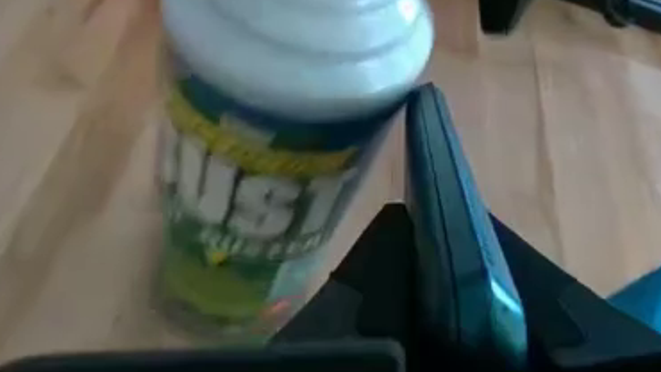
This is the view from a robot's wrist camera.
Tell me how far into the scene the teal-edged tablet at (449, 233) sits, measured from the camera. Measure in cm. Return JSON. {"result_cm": 7.7}
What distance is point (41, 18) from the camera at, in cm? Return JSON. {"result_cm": 31.9}
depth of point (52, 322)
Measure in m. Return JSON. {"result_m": 0.239}
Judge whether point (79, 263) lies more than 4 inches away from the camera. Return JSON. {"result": true}
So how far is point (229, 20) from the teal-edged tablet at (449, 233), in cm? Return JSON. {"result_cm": 6.8}
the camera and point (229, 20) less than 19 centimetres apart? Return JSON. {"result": true}
